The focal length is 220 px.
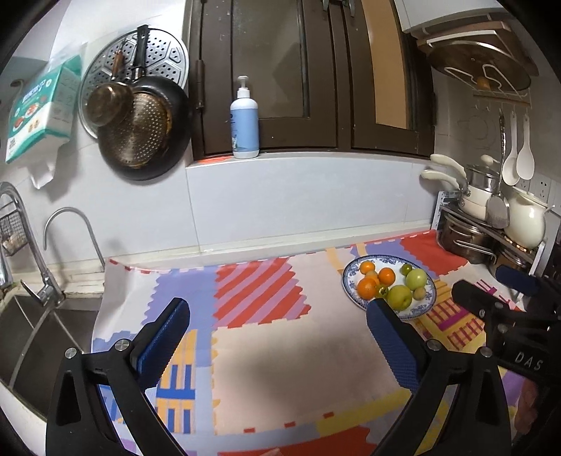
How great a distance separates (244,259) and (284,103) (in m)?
0.396

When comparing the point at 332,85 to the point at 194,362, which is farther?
the point at 332,85

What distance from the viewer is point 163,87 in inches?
11.35

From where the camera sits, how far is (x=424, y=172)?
489mm

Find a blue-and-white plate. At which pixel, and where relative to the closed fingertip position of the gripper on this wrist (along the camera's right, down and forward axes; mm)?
(350,277), offset (156, 48, 310)

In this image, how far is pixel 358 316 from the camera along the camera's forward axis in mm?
352

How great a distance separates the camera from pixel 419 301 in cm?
35.3

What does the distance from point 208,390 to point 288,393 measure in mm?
110

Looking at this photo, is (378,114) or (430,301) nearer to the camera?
(430,301)

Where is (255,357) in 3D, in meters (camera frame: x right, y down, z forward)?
(-0.034, 0.179, 0.288)

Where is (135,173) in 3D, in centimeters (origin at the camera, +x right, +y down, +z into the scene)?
(-29.3, -13.3, 35.8)

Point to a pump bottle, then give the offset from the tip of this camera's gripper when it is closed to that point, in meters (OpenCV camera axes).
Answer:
(244, 121), offset (-0.069, -0.275, 0.262)

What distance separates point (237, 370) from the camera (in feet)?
0.875

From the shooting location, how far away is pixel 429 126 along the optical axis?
0.523 meters

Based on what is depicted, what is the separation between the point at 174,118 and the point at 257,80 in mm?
233

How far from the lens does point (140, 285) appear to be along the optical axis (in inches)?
17.22

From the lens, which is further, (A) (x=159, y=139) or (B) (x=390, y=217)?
(B) (x=390, y=217)

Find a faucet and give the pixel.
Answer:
(90, 227)

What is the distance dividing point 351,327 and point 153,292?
423 millimetres

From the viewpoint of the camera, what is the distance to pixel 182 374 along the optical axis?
25.1cm
